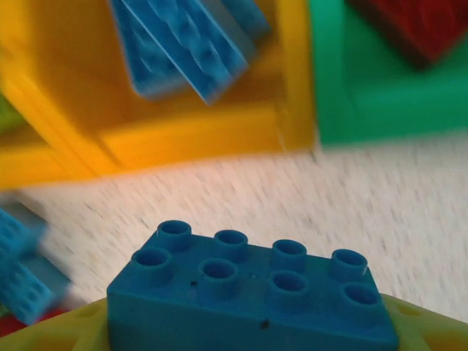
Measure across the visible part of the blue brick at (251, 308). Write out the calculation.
Real span ≈ 6.2 cm
Endpoints: (111, 284), (394, 333)
Apparent span = √((394 - 111)² + (333 - 284)²) = 287 px
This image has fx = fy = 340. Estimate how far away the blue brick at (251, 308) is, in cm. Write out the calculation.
Distance from the camera = focal length × real span / apparent span = 340 × 6.2 / 287 = 7.3 cm
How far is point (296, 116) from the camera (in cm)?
14.6
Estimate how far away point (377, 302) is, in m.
0.072
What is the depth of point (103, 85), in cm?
18.3
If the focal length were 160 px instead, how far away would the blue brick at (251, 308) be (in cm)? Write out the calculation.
Distance from the camera = focal length × real span / apparent span = 160 × 6.2 / 287 = 3.5 cm
